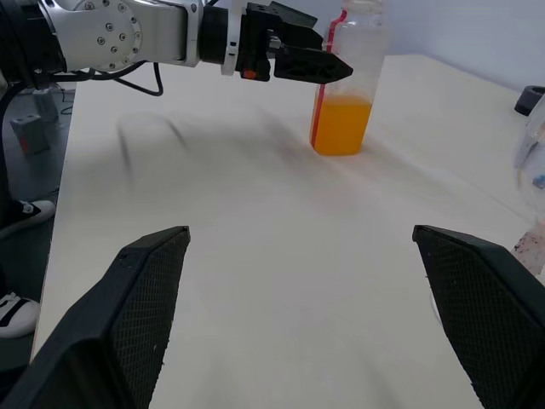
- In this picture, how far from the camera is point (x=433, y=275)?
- 3.6 inches.
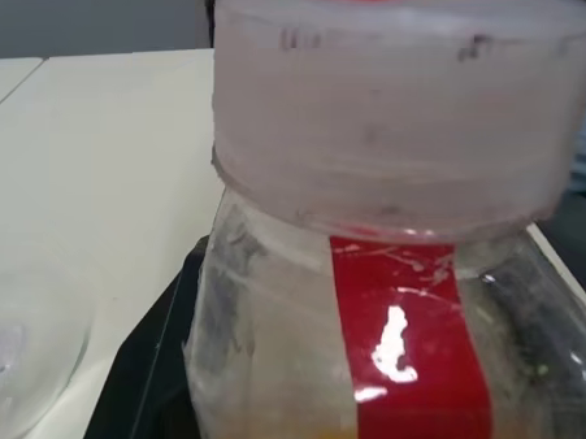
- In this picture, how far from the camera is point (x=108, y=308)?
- 10.0 inches.
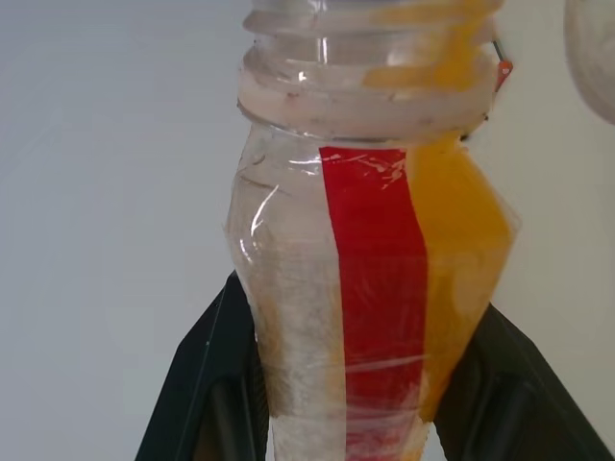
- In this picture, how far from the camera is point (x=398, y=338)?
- 2.5 inches.
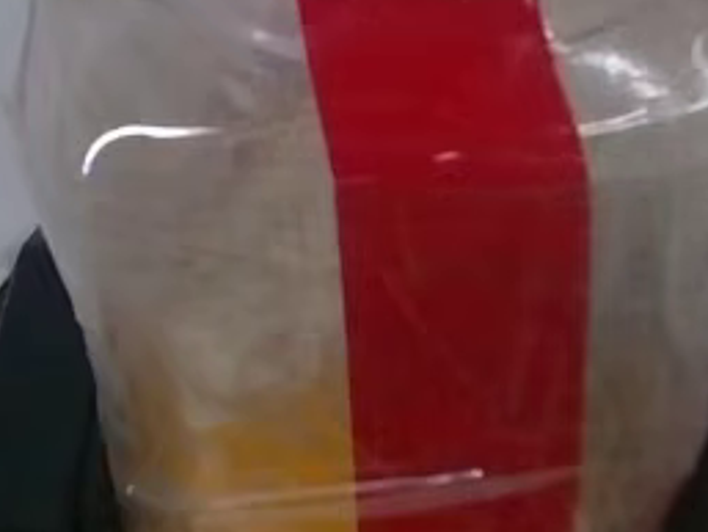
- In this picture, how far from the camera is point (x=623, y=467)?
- 2.6 inches.
